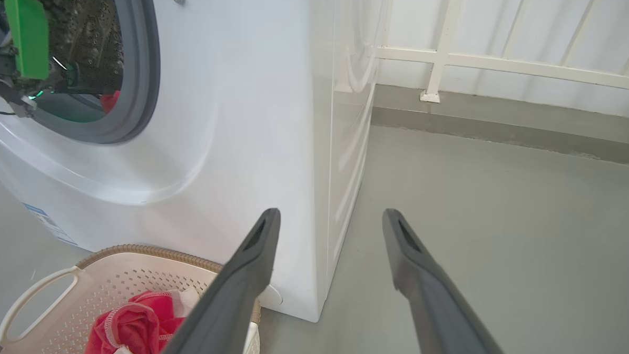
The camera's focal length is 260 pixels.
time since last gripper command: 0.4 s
I'm trying to tell which is farther from the camera, the spot at (135, 216) or the washing machine @ (239, 117). -> The spot at (135, 216)
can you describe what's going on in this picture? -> a white front-loading washer stands on a smooth grey floor, with a light-coloured laundry basket holding some red cloth in front of it. two dark gripper fingers point in from the bottom, and another device with a bright green part is by the washer's open door. a white railing runs along a low ledge in the back.
Distance of the white railing @ (512, 68) from the lens in centimetres? -> Around 93 cm
how far away is the spot at (136, 182) from the camera in this shot
Give it in centimetres. -> Around 35 cm
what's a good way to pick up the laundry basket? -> grab it by the handles on its rim and lift it level so the clothes don't spill out.
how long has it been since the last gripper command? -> 0.4 s
What's the straight distance from the spot at (136, 182) over to the washing machine @ (239, 117) in centimetres? -> Around 23 cm
